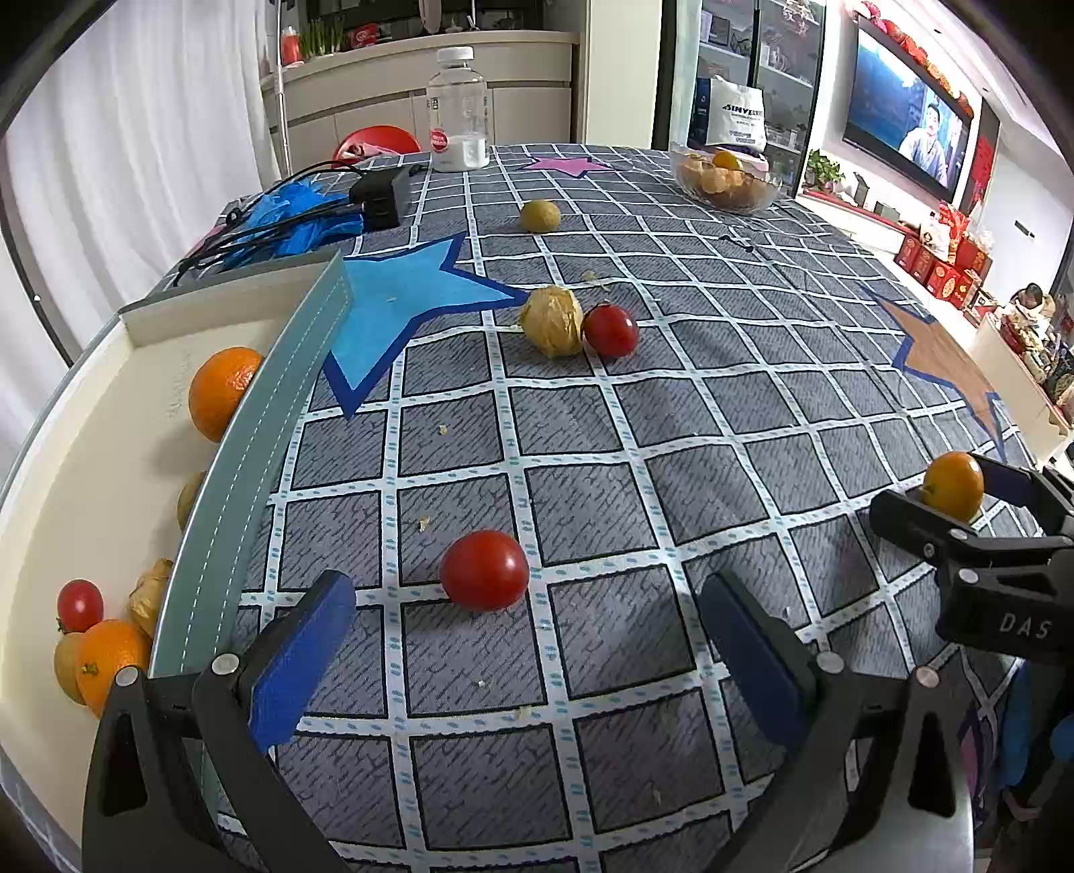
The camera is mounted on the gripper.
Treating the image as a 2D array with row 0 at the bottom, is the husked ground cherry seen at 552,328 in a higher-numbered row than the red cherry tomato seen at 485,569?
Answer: Yes
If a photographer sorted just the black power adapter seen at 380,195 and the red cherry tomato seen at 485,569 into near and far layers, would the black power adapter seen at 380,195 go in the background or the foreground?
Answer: The background
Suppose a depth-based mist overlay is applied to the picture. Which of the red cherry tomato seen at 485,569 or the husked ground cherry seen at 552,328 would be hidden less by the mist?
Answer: The red cherry tomato
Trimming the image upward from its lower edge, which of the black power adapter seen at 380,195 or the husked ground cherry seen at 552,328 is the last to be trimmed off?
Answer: The black power adapter
